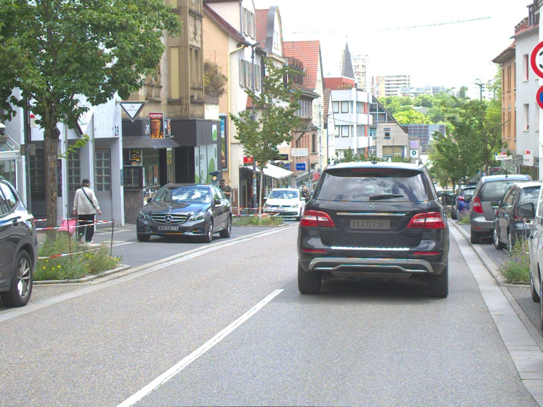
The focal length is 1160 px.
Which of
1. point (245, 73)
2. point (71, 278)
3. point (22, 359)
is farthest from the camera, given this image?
point (245, 73)

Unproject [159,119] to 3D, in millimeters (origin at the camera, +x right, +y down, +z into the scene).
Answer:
(-3904, -2889, 40424)

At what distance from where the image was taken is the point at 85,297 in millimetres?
15593

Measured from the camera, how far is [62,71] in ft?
63.5

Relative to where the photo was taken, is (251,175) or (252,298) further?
(251,175)

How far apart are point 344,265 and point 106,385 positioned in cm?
560

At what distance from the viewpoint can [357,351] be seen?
411 inches

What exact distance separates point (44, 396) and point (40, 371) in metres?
1.17

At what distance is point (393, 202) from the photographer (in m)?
13.9

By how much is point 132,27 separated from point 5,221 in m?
5.57

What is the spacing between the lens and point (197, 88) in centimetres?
4398

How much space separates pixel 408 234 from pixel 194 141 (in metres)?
30.6

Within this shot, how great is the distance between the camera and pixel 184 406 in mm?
7862

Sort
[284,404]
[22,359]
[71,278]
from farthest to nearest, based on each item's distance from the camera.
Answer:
1. [71,278]
2. [22,359]
3. [284,404]

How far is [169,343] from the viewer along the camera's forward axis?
1105 cm

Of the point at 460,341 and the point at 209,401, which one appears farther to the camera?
the point at 460,341

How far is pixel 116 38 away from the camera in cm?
1800

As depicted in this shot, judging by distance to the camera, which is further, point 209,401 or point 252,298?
point 252,298

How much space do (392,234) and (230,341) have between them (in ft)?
11.3

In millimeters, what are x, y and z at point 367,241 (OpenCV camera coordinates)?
(1146, 454, 13904)

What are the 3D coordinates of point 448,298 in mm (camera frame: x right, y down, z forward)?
(2186, 1168, 14389)

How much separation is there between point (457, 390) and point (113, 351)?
333cm

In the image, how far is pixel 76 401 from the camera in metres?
8.08
